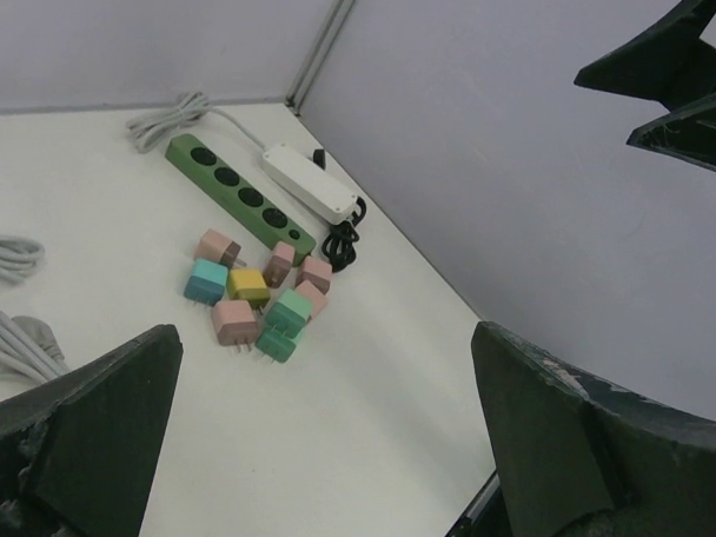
<question>What's the camera's distance to the spot at pixel (58, 33)?</question>
<answer>About 23.5 inches</answer>
<question>What's the camera's distance to the spot at pixel (264, 397)?</question>
<answer>About 21.2 inches</answer>
<question>What's the camera's distance to the spot at pixel (25, 173)?</question>
<answer>About 22.1 inches</answer>
<question>What's the camera's distance to the spot at pixel (705, 442)?</question>
<answer>About 2.6 inches</answer>
<question>What's the camera's distance to the spot at pixel (71, 237)?</question>
<answer>About 21.3 inches</answer>
<question>What's the camera's distance to the spot at pixel (618, 402)?</question>
<answer>About 3.5 inches</answer>
<question>Would the spot at pixel (180, 115) be more than 54 inches from the camera in this shot?</question>
<answer>No</answer>
